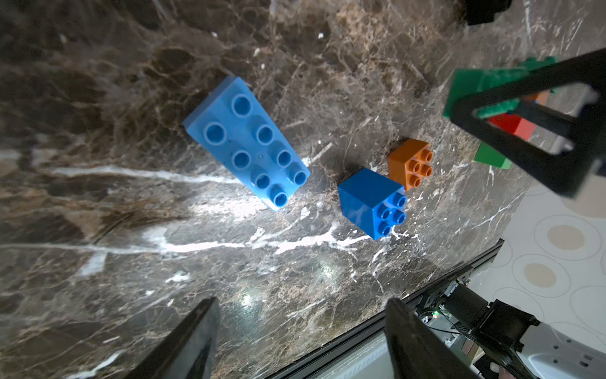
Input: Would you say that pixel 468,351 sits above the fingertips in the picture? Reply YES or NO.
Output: NO
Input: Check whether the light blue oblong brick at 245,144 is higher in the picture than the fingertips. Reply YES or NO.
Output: YES
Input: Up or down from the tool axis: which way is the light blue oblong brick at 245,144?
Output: up
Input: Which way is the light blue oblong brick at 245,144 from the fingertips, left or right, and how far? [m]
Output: left: 0.027m
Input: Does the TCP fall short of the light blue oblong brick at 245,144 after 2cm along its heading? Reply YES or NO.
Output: YES
